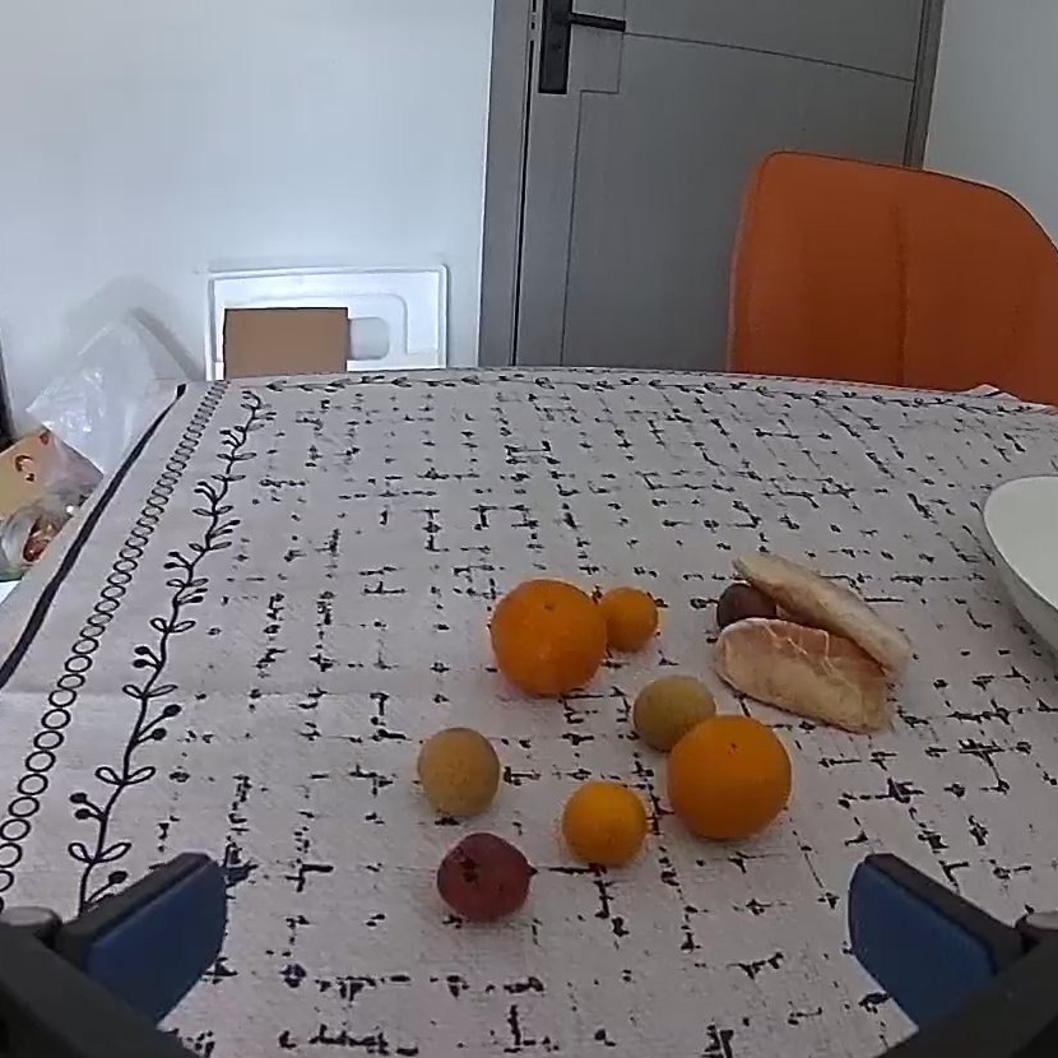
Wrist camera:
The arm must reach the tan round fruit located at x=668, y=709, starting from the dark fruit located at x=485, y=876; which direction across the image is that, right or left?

right

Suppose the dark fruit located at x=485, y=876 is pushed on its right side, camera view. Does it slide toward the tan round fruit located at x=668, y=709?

no

